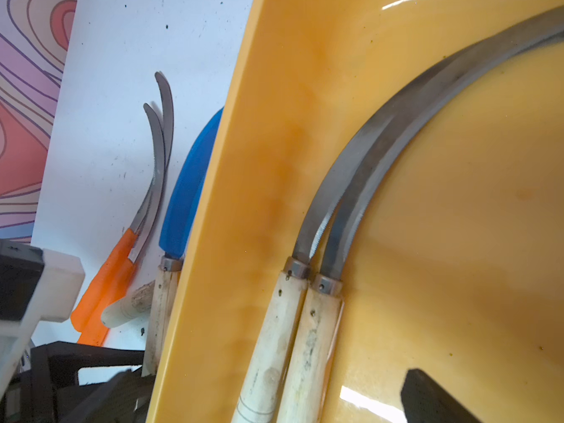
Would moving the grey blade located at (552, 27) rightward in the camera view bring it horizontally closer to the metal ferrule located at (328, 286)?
No
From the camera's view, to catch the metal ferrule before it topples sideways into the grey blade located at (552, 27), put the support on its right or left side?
Right
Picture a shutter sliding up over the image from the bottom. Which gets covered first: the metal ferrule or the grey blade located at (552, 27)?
The metal ferrule
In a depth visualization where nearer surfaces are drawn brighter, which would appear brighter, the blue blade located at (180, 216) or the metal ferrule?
The metal ferrule
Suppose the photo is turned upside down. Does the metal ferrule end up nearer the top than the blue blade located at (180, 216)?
Yes
